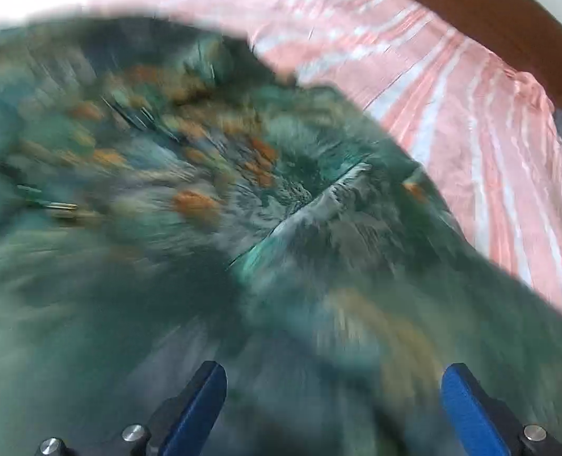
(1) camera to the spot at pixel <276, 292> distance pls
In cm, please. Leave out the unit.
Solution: 15.7
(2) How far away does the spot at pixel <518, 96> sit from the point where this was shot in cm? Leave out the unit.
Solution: 103.0
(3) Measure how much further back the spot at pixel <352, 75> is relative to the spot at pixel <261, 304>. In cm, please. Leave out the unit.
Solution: 34.0
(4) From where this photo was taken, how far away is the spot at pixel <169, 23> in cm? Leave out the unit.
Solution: 31.4
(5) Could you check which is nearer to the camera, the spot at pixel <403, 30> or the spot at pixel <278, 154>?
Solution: spot at pixel <278, 154>
